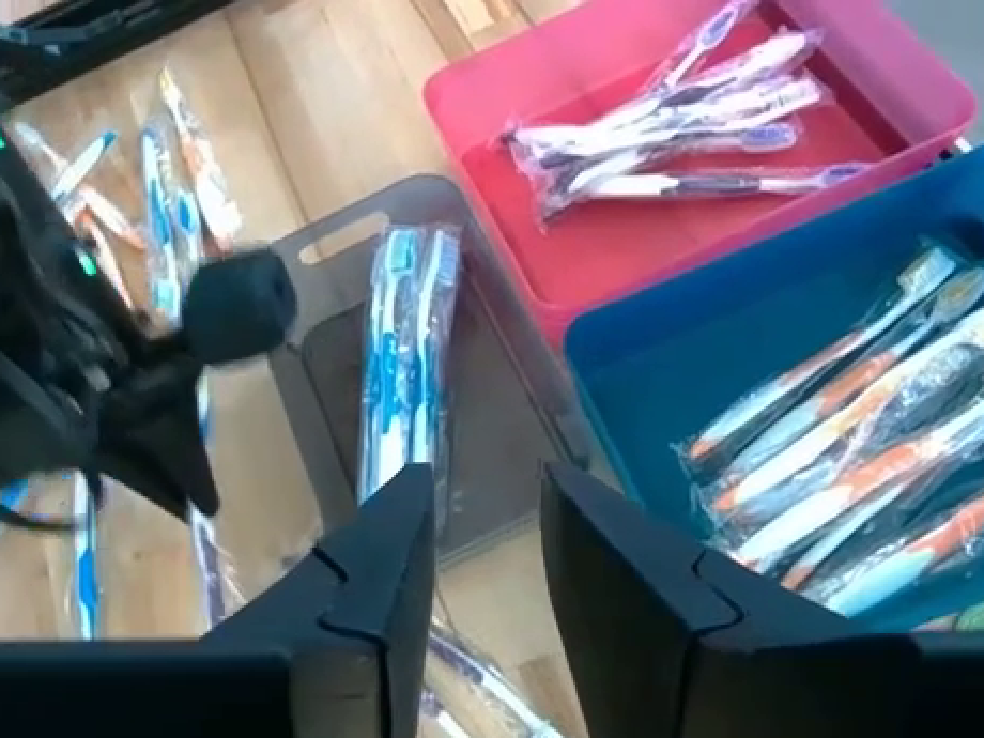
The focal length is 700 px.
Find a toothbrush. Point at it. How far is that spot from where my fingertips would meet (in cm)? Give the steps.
Where the fingertips would meet: pixel (504, 497), depth ~ 10.9 cm
Toothbrush: pixel (925, 274), depth ~ 37.8 cm
Forward = object depth - fingertip depth = 37.8 - 10.9 = 26.9 cm
Right of the fingertips ~ 25.6 cm
Down from the fingertips ~ -7.5 cm
Total distance = sqrt(forward**2 + right**2 + down**2) = sqrt(26.9**2 + 25.6**2 + (-7.5)**2) = 37.9 cm
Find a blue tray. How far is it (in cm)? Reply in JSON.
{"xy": [674, 349], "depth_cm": 40.0}
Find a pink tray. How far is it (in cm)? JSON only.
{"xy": [570, 67], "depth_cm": 45.2}
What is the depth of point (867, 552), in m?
0.326
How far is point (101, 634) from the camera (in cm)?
40.6
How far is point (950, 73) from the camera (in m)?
0.359
